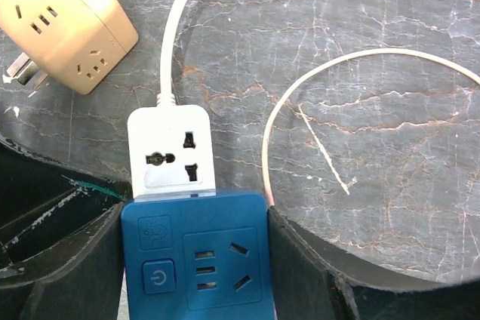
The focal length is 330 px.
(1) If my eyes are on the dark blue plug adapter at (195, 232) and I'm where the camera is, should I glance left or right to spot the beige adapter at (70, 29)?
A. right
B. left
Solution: B.
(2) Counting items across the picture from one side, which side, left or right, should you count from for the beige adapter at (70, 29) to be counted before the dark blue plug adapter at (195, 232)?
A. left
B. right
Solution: A.
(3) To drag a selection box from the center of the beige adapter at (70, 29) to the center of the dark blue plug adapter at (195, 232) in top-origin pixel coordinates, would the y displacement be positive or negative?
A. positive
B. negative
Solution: A.
